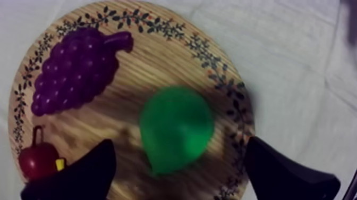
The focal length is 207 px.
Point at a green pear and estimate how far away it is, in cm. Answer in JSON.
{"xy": [175, 130], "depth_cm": 15.8}
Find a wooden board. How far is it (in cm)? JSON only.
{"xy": [144, 69], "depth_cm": 21.8}
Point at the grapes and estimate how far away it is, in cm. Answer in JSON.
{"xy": [71, 71], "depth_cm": 17.1}
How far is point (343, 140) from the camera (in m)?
0.207
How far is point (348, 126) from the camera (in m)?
0.206
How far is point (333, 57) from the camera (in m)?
0.206
